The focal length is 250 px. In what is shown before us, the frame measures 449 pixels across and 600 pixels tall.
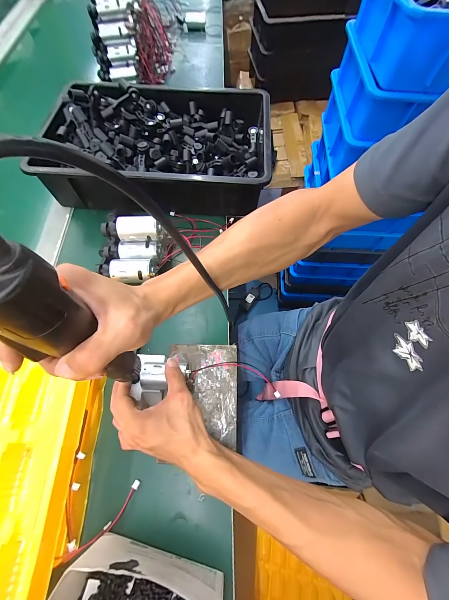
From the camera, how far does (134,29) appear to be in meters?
0.58

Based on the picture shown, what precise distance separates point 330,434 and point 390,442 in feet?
0.41

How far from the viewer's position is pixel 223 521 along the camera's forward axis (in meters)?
0.30

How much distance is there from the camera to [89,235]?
49.1cm

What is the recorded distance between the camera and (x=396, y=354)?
0.26m

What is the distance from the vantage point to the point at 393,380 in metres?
0.27

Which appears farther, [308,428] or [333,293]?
[333,293]

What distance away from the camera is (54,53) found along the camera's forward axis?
1.10 metres

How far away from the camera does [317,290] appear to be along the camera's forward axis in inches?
42.04

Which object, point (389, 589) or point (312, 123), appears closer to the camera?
point (389, 589)

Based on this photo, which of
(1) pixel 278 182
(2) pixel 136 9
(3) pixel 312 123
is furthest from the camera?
(3) pixel 312 123

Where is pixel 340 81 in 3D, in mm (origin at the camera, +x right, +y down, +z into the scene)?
(251, -469, 551)

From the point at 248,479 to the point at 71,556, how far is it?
0.21 metres

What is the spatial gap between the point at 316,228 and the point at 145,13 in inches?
30.32

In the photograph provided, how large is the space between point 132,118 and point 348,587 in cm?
71.9

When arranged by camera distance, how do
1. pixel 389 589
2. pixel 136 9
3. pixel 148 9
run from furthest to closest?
pixel 148 9 → pixel 136 9 → pixel 389 589

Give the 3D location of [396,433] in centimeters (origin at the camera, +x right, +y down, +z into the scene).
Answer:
(18.4, 14.2, 27.2)

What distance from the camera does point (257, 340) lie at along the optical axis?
0.55 metres

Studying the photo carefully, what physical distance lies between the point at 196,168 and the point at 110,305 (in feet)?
1.33

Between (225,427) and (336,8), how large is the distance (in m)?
1.60

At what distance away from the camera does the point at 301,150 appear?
965mm

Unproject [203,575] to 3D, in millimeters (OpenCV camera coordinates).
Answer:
(-21, 274, 252)
